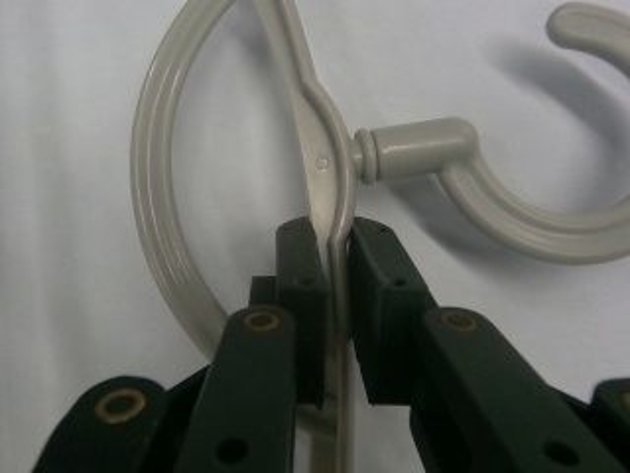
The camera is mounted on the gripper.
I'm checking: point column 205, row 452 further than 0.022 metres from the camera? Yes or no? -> Yes.
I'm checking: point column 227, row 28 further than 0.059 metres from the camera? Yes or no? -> Yes.
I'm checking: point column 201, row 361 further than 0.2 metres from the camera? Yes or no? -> No.
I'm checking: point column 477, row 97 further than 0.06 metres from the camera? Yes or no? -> Yes.
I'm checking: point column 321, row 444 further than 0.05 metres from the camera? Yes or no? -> Yes.
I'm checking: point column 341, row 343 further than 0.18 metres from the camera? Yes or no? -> No.
